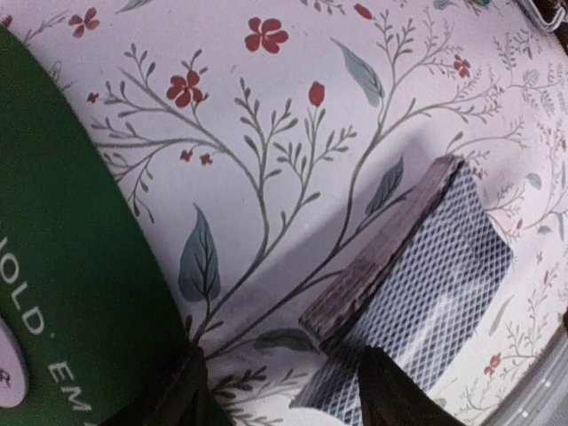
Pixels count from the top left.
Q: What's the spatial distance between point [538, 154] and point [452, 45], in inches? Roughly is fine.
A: 4
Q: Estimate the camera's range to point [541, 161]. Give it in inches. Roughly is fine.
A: 6
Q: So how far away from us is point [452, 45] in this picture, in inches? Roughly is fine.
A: 5
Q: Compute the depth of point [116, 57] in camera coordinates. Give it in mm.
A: 84
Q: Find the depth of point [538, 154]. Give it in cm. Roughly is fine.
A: 15
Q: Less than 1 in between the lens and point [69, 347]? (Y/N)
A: N.
